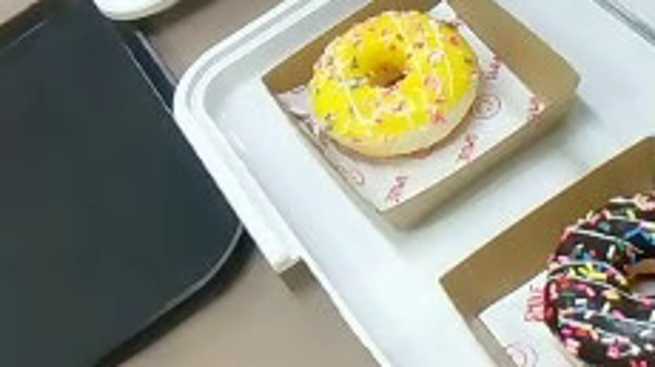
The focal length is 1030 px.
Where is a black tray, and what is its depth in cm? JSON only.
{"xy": [35, 223], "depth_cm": 61.6}
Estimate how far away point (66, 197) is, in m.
0.621
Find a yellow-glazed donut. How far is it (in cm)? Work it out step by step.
Location: (394, 81)
Opposite edges: (311, 83), (477, 83)
Size in pixels = 477 - 311 = 166 px
Real size ≈ 9.3 cm
Distance = focal length · real size / size in pixels = 1030 · 9.3 / 166 = 57.7 cm
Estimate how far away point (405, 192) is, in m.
0.539
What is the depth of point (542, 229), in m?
0.483
